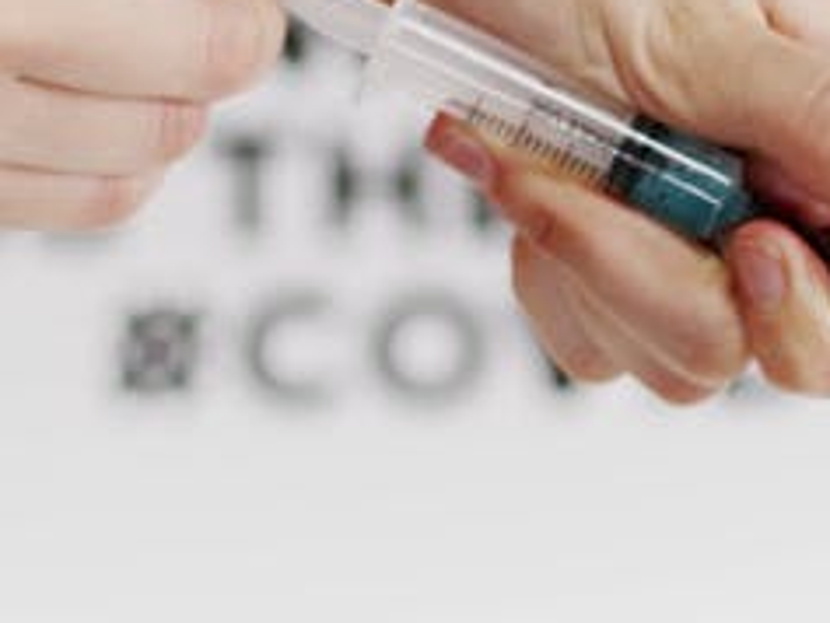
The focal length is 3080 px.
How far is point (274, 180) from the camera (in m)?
0.650
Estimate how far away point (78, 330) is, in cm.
63.9
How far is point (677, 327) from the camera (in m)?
0.484
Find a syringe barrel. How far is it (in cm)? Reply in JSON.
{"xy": [558, 120], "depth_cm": 46.0}
